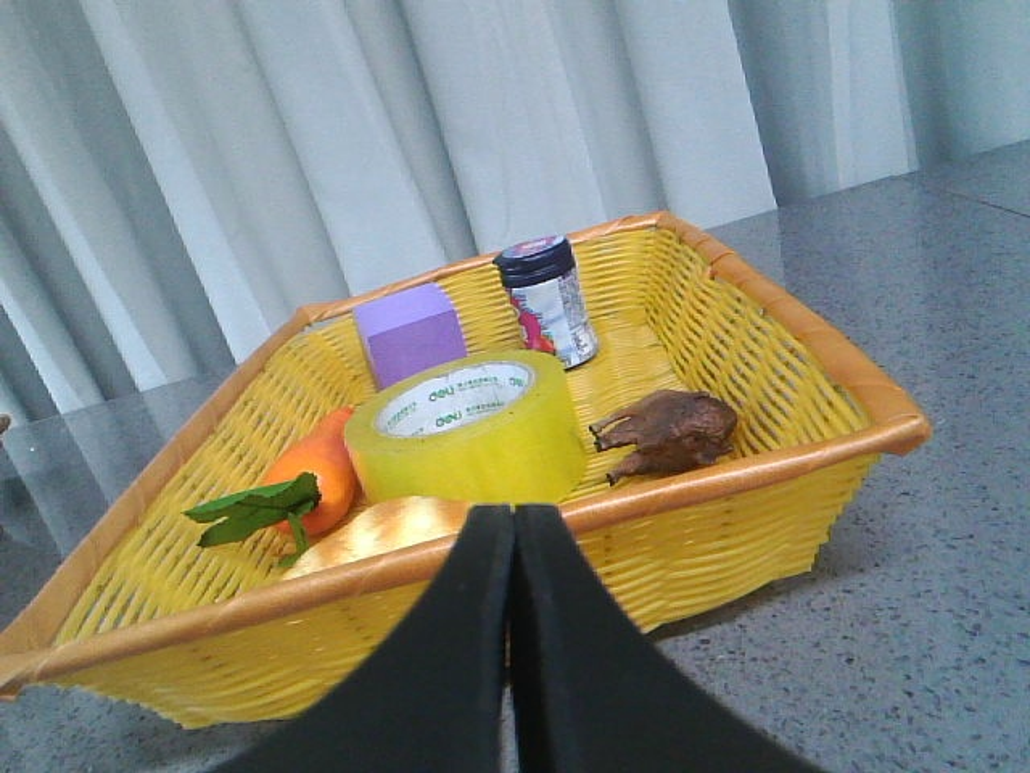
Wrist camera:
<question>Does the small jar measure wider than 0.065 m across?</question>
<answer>No</answer>
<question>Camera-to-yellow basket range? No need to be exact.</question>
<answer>0.21 m</answer>
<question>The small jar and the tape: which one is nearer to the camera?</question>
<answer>The tape</answer>
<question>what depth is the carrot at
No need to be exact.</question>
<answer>0.38 m</answer>
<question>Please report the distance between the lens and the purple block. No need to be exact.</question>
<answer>0.48 m</answer>
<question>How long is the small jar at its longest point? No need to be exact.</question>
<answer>0.08 m</answer>
